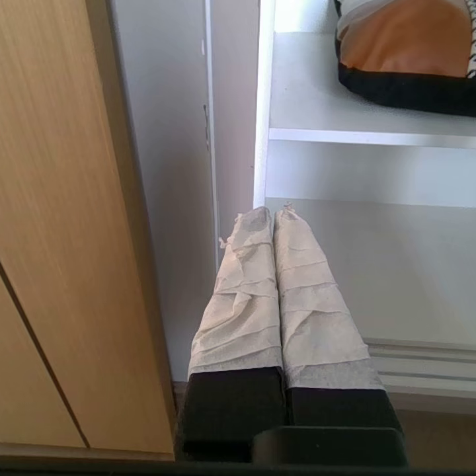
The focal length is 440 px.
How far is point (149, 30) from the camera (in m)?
0.377
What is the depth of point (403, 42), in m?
0.562
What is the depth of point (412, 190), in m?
1.108
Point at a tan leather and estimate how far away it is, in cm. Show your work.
Position in the image: (412, 38)
Edges: (343, 31), (471, 39)
Apparent span = sqrt((471 - 343)^2 + (39 - 31)^2) = 128 px
Physical span: about 16.3 cm
Distance from the camera = focal length * physical span / apparent span = 440 * 16.3 / 128 = 56.0 cm
